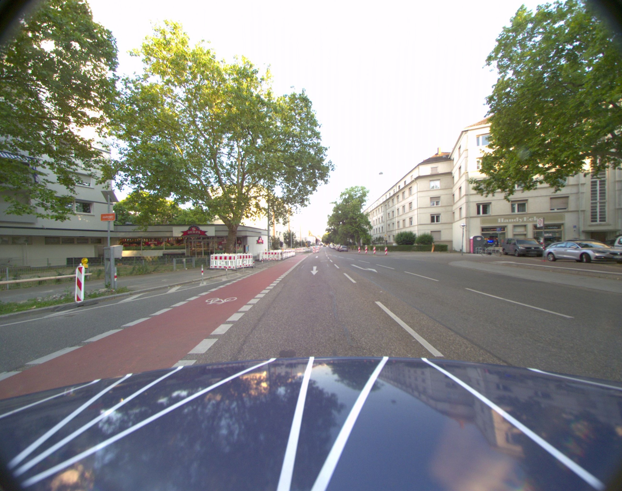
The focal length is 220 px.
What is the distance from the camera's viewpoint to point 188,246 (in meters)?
31.0

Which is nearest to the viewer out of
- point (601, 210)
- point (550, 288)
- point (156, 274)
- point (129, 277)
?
point (550, 288)

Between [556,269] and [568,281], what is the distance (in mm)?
3480

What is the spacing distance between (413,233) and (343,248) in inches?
704

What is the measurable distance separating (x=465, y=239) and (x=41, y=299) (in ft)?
125

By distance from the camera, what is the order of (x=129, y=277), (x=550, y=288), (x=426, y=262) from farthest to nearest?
(x=426, y=262)
(x=129, y=277)
(x=550, y=288)

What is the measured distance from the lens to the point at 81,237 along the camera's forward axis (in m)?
20.6

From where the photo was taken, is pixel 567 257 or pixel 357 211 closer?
pixel 567 257

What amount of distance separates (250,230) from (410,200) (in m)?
31.8

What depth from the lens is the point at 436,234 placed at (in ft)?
127

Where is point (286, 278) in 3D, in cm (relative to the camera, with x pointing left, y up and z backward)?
(137, -163, -1166)

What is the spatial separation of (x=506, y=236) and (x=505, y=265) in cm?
1830

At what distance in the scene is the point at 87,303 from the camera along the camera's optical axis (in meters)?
7.01

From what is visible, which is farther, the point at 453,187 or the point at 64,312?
the point at 453,187

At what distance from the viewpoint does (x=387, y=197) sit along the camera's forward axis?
61.8 meters

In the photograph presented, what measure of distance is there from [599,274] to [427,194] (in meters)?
31.8

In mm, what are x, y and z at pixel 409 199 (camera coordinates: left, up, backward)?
(-19601, 9776, -44048)

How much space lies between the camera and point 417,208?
40.4m

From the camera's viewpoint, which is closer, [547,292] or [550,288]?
[547,292]

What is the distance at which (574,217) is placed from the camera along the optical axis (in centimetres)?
2511

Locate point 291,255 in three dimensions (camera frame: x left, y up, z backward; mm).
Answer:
(3343, -1187, -35651)

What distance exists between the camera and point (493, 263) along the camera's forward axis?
597 inches

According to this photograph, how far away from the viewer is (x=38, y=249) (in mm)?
18903
